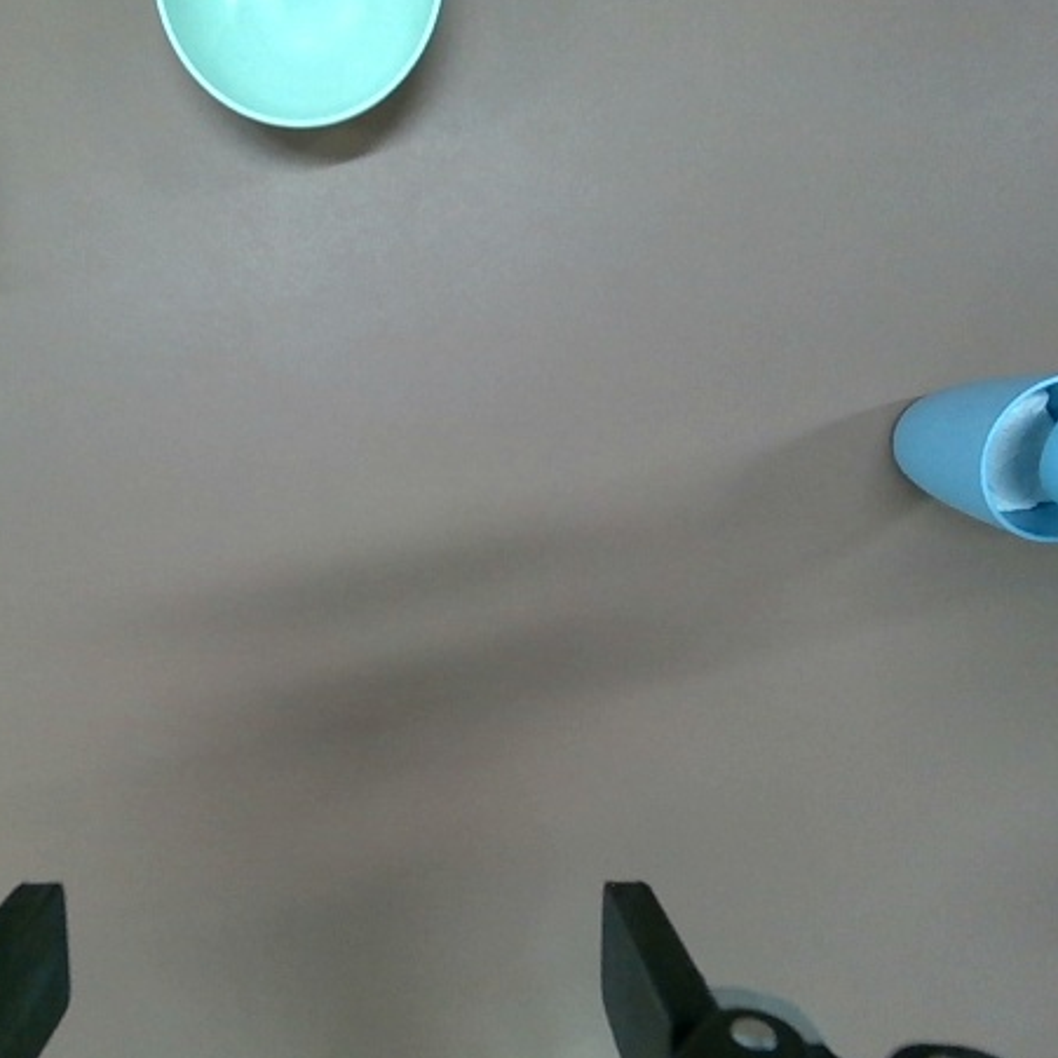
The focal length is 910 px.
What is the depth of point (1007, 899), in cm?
58.1
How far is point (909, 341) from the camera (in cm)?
50.4
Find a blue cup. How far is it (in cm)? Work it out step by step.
Location: (967, 442)
Opposite edges: (984, 523), (1015, 378)
Apparent size = sqrt((1015 - 984)^2 + (523 - 378)^2) = 148 px
Actual size ≈ 7.1 cm
Distance = focal length * actual size / apparent size = 910 * 7.1 / 148 = 43.7 cm
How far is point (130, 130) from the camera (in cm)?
47.8
